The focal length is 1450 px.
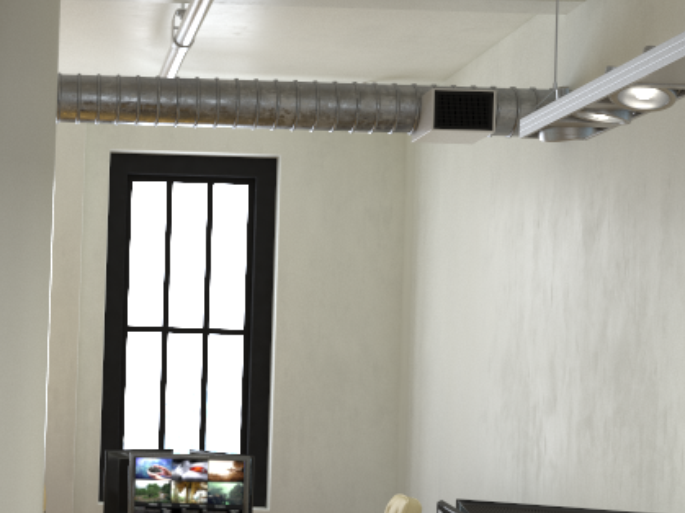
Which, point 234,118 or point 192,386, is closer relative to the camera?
point 234,118

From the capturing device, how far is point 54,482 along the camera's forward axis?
42.4 ft

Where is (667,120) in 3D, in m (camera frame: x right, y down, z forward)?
(1.73, -0.74, 8.77)

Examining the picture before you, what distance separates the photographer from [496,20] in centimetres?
1108

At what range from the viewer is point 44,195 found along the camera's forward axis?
6933mm

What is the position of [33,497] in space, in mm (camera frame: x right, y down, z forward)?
(-1449, 1150, 6783)

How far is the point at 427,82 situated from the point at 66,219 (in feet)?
11.0

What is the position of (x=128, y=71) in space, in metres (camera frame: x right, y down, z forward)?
(-1.81, -1.60, 12.48)

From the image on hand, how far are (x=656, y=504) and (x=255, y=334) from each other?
590 centimetres

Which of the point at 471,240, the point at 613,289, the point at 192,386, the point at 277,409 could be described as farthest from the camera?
the point at 192,386

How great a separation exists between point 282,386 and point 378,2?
15.7ft

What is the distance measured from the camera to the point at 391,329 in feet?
45.9

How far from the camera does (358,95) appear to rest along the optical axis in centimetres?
981

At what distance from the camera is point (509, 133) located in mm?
10111

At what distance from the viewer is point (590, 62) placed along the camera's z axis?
990 cm

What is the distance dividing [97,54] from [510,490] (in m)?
4.70

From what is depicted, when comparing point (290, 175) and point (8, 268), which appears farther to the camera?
point (290, 175)

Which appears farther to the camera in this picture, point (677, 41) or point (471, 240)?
point (471, 240)

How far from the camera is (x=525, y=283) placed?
1082 centimetres

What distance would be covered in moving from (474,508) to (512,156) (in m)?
5.47

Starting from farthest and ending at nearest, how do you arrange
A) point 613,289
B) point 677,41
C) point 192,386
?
point 192,386
point 613,289
point 677,41

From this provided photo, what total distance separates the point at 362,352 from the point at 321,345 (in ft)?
1.26

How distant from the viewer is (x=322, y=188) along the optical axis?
13953 millimetres
